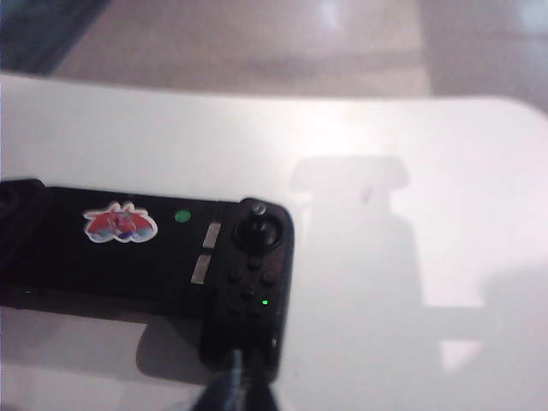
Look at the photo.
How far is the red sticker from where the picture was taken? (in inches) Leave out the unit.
9.7
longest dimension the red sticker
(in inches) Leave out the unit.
1.7
